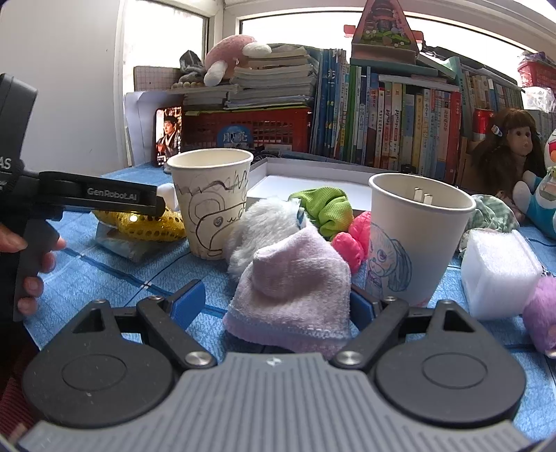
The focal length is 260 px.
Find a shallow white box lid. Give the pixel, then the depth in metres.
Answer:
(312, 177), 0.476 metres

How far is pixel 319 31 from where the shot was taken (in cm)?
66.5

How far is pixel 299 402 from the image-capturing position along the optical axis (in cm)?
4.2

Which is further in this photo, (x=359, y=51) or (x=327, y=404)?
(x=359, y=51)

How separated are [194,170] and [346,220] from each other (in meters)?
0.132

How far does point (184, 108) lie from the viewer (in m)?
0.641

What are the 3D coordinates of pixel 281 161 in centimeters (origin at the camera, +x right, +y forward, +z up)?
(1.0, 48.3, 11.5)

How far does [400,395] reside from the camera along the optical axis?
0.132 feet

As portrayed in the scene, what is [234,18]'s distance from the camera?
714 millimetres

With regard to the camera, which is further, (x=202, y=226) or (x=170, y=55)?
(x=170, y=55)

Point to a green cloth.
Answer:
(326,208)

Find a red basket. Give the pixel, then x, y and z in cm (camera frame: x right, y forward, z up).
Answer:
(250, 128), at (-6.2, 60.9, 23.1)

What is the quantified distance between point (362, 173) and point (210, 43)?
2.366ft

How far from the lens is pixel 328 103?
0.543 metres

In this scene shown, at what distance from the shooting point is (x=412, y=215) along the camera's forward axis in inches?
5.07

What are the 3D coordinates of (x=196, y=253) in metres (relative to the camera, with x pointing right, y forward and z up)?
(-0.075, 0.238, -0.029)

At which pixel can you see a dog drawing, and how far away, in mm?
(382, 264), 157 mm

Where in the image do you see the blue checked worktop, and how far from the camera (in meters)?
[115,278], 0.194 meters

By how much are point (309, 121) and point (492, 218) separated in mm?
462

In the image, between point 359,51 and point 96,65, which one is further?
point 359,51

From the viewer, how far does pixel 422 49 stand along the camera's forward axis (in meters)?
0.486

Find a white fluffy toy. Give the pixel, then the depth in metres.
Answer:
[261,229], 0.186 metres

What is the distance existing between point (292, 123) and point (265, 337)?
0.529m
